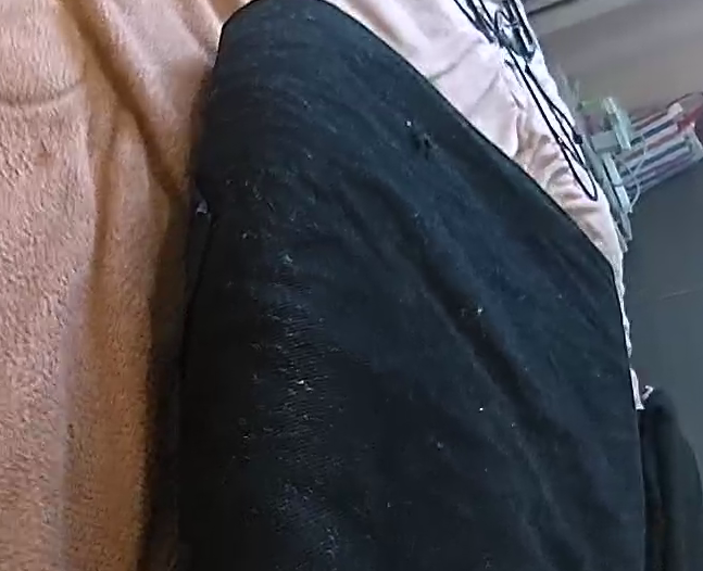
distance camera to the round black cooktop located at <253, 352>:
Not in the image.
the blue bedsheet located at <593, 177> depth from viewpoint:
Not found.
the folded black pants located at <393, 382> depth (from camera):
14 cm.
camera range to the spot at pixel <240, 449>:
11 cm.
